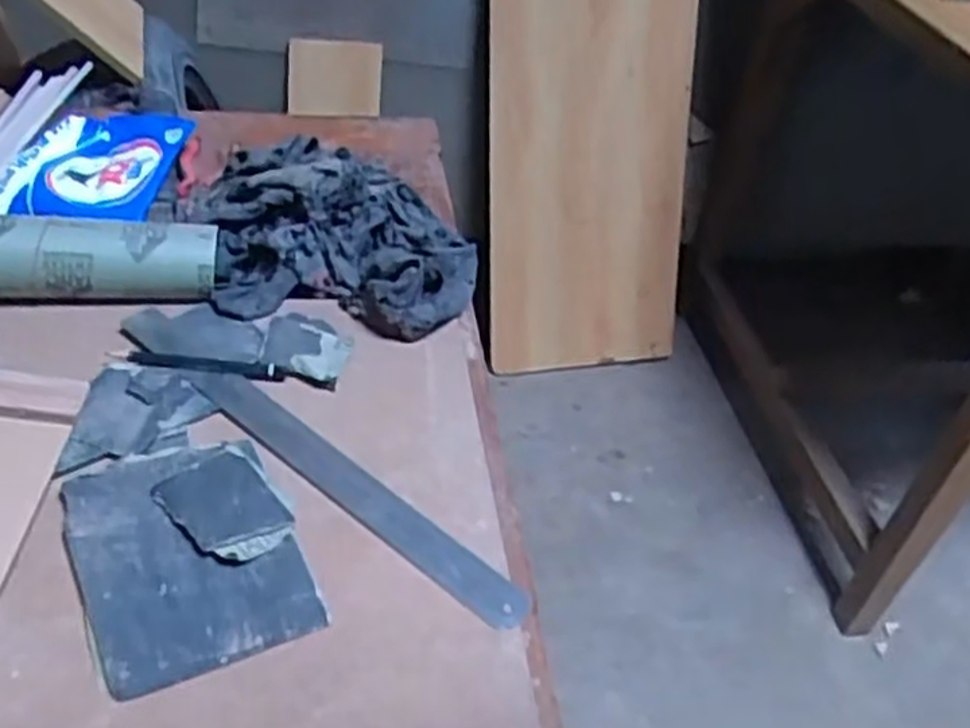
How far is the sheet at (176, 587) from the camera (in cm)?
51.4
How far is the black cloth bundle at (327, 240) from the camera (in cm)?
72.7
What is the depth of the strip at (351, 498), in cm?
55.9
